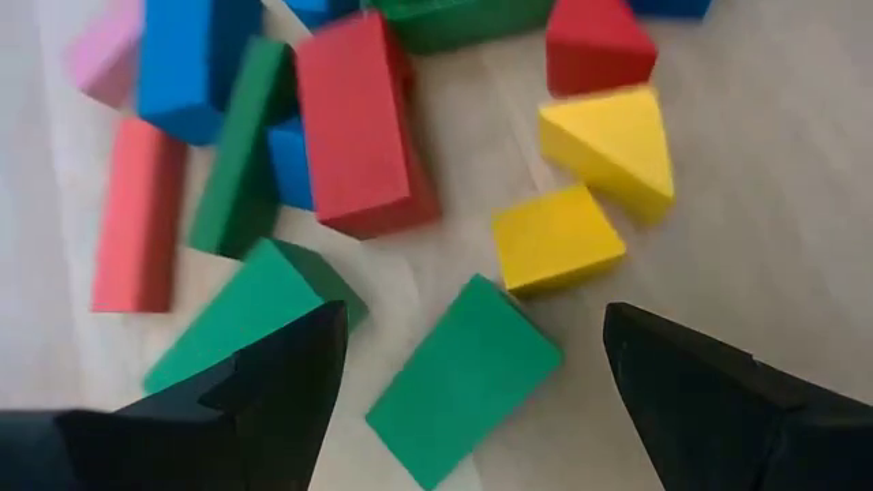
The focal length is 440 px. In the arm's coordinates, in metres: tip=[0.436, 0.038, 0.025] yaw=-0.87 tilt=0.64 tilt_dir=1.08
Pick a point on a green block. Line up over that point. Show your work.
Green block: pixel (464, 375)
Spot straight below the gripper: (484, 328)
Gap right in the picture ≈ -0.006 m
Gap up in the picture ≈ -0.012 m
Picture right, in the arm's axes = (cos(yaw), sin(yaw)) = (cos(-0.87), sin(-0.87)) = (0.645, -0.764)
Picture up, in the arm's axes = (-sin(yaw), cos(yaw)) = (0.764, 0.645)
Move = gap right * picture right + gap up * picture up = -0.006 * (0.645, -0.764) + (-0.012) * (0.764, 0.645) = (-0.013, -0.003) m
Target = tip + move = (0.436, 0.038) + (-0.013, -0.003) = (0.423, 0.035) m
Distance to move = sqrt((-0.013)^2 + (-0.003)^2) = 0.013 m
Lined up to begin with (within 0.02 m)? 0.013 < 0.02, so yes
